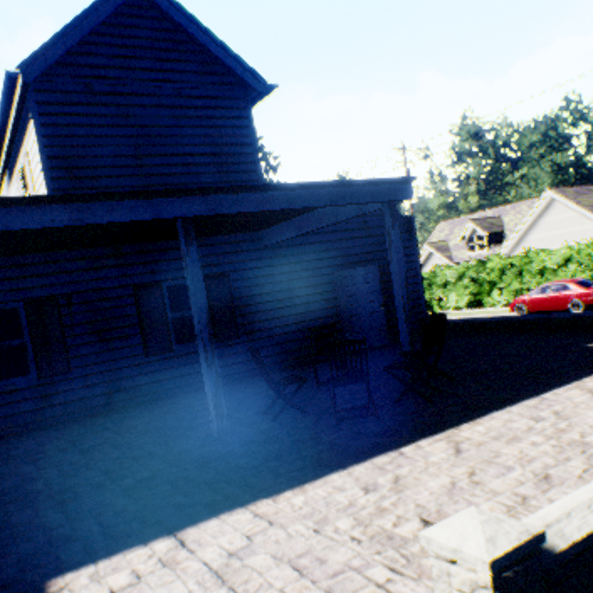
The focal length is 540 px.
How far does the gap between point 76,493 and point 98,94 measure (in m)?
9.04

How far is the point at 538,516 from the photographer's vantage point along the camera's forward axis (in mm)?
3188

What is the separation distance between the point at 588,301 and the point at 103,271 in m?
23.8

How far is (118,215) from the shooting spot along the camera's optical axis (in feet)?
22.2

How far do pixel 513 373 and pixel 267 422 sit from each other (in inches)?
159

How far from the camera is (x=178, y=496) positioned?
5.32m

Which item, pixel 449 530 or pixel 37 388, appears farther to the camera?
pixel 37 388

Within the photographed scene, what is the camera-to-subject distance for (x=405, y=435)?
20.7ft

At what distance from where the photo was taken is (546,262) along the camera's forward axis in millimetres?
33048

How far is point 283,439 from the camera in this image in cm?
692

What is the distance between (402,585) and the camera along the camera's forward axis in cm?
322

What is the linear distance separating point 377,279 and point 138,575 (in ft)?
39.2

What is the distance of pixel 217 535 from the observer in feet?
14.0

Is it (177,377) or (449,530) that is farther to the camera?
(177,377)

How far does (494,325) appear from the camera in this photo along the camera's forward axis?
14.4 m

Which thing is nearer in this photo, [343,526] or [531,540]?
[531,540]

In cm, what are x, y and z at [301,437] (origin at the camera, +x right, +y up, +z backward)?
(5, -185, -687)

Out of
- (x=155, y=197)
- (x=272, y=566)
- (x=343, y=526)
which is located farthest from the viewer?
(x=155, y=197)

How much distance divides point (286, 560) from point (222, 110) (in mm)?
11767

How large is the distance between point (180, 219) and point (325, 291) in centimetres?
758

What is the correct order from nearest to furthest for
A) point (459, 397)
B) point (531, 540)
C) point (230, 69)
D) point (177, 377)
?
point (531, 540), point (459, 397), point (177, 377), point (230, 69)

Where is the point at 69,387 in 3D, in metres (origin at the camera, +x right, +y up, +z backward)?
(-4.79, -1.92, -10.90)

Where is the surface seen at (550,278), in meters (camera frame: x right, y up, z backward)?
(14.88, 0.96, -33.04)
